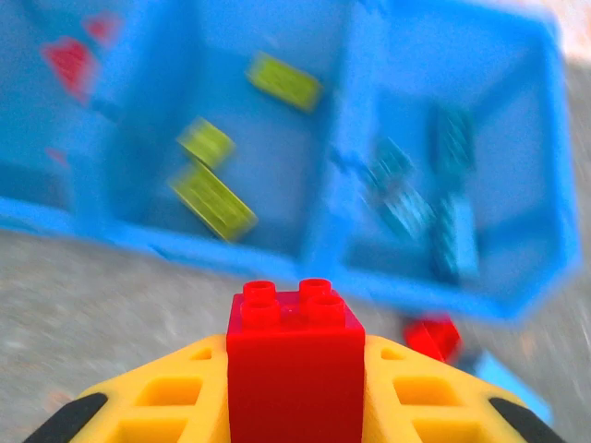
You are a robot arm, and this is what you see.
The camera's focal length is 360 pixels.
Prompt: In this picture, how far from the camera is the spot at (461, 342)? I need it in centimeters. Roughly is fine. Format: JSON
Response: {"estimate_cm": 31}

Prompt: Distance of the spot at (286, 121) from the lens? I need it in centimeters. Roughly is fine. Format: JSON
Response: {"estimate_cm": 35}

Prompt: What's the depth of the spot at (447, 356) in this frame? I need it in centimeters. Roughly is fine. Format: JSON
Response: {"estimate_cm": 28}

